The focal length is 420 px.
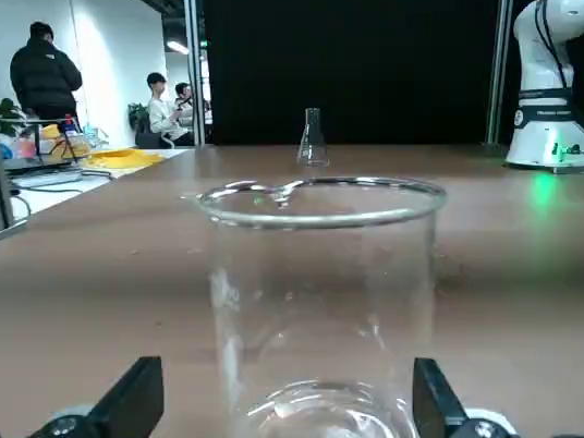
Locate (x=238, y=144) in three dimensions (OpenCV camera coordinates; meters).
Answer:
(-0.213, -0.296, 1.697)

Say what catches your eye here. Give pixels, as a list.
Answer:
- clear glass beaker [320,330]

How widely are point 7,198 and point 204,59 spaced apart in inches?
47.98

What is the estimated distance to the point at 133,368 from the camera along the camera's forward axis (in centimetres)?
13.1

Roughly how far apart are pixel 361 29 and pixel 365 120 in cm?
33.1

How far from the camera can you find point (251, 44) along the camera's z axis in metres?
1.593

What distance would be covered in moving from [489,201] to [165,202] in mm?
533

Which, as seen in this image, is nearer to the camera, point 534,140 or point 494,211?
point 494,211

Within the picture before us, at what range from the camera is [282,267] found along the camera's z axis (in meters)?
0.205

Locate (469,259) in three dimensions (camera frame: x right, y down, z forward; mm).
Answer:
(181, 42, 422)

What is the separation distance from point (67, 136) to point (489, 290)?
1.239m

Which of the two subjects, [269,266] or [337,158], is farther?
[337,158]

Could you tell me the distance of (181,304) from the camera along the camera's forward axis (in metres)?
0.341

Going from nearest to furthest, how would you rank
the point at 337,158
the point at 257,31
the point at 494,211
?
the point at 494,211
the point at 337,158
the point at 257,31

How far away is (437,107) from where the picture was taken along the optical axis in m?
1.641

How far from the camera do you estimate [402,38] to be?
1577 mm

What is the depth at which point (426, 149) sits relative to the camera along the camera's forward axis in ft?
4.723

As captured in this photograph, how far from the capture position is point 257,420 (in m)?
0.176
